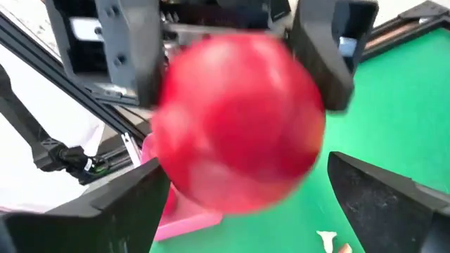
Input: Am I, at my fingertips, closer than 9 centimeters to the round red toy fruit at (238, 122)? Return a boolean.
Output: true
